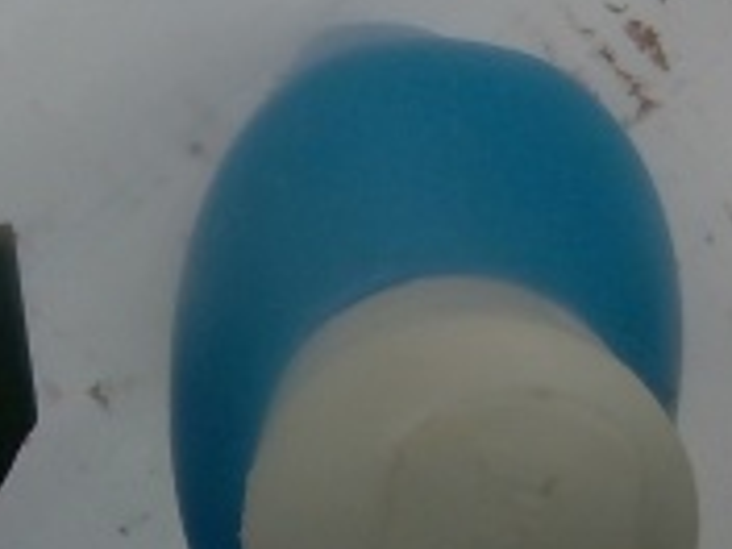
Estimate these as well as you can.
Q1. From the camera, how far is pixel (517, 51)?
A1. Around 22.6 cm.

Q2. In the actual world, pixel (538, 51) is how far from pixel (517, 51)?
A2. Around 0.6 cm.

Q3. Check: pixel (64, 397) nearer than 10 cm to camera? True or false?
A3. False.

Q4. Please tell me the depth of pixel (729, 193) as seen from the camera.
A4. Around 24.2 cm.

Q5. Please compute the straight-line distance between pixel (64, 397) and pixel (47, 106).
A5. Around 7.7 cm.

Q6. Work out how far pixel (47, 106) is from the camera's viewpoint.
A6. Around 22.3 cm.

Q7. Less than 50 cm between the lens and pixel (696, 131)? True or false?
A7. True.

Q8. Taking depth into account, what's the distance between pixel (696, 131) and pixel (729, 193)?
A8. Around 2.0 cm.

